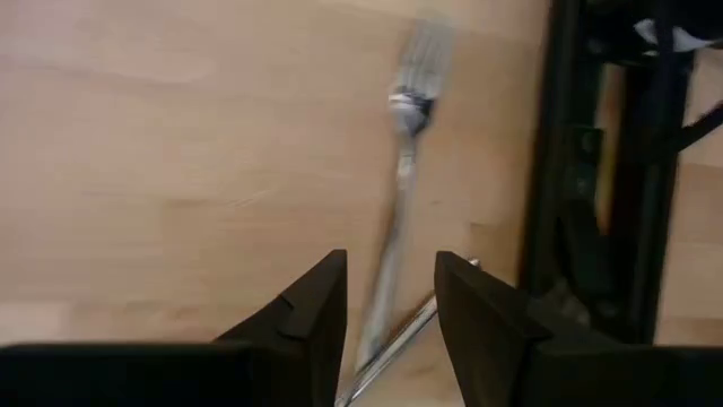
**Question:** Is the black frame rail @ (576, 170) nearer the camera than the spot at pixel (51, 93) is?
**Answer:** no

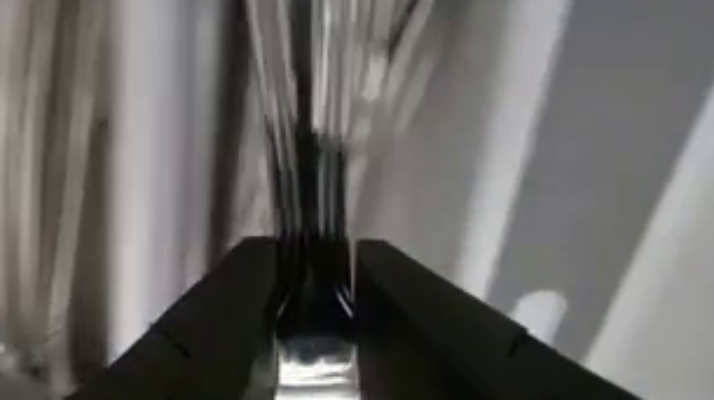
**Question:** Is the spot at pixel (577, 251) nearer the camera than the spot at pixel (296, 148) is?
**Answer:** no

